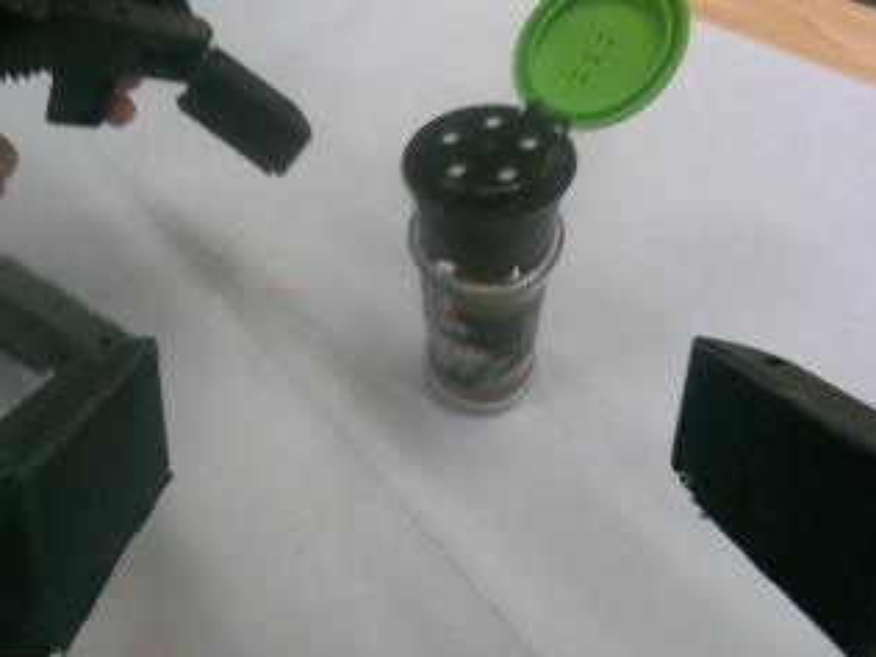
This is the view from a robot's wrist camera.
(1) How much jaw opening does the jar require, in centimeters? Answer in JSON.
Solution: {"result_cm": 3.7}
(2) Camera distance of the jar, in centimeters? Answer in JSON.
Solution: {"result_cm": 15.4}
